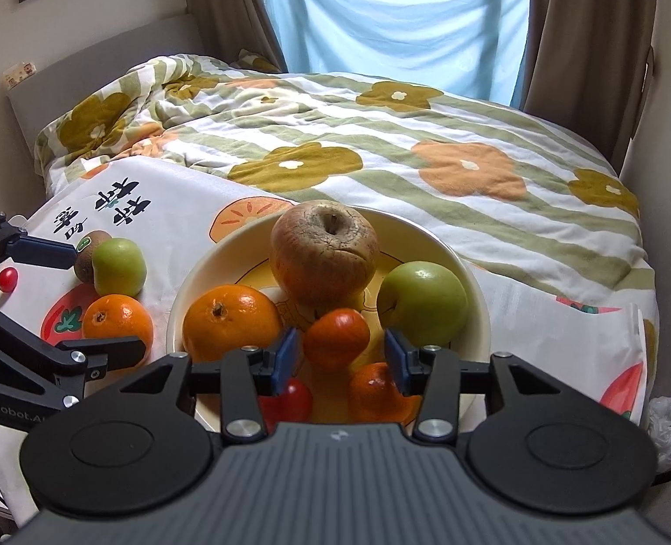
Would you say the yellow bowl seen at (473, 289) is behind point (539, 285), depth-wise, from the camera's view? No.
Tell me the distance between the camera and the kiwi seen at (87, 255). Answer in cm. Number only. 23.5
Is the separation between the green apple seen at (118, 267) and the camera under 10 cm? No.
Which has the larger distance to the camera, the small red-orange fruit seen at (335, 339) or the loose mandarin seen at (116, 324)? loose mandarin
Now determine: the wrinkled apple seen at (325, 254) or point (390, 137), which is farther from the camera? point (390, 137)
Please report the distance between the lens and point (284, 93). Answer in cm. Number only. 104.0
